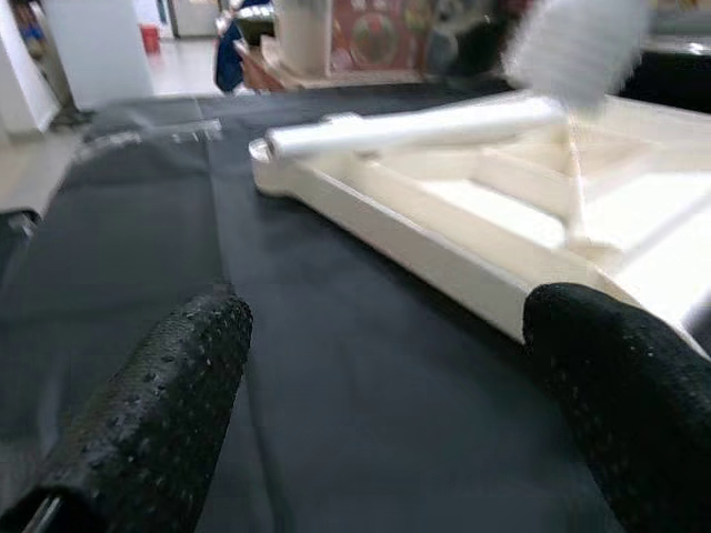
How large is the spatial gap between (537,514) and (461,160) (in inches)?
12.90

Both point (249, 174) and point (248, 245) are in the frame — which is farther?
point (249, 174)

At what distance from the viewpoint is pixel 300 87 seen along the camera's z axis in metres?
0.85

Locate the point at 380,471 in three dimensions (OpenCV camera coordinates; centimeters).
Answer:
(0.9, 8.9, 19.3)

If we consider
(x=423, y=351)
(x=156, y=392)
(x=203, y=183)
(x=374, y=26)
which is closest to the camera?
(x=156, y=392)

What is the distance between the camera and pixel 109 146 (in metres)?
0.53

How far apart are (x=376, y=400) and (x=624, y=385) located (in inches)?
6.53

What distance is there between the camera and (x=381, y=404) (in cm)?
22.2

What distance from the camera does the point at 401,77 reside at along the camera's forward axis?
88.2cm

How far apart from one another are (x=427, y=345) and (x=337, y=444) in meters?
0.08

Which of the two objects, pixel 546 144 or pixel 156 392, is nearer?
pixel 156 392

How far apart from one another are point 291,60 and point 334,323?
0.79 meters

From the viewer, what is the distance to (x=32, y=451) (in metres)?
0.20

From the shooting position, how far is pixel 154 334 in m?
0.07

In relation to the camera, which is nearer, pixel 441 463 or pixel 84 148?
pixel 441 463

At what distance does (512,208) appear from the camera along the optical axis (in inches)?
15.03

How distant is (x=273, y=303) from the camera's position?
28.8 cm

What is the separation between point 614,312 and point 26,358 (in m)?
0.29

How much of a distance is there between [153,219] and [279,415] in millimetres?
247

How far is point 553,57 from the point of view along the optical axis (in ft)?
0.70

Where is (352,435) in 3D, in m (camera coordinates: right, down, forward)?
(-0.004, 0.079, 0.208)

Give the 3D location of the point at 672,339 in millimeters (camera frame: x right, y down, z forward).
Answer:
(48, 11, 68)

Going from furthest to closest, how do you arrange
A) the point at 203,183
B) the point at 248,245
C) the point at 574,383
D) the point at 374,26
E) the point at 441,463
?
1. the point at 374,26
2. the point at 203,183
3. the point at 248,245
4. the point at 441,463
5. the point at 574,383
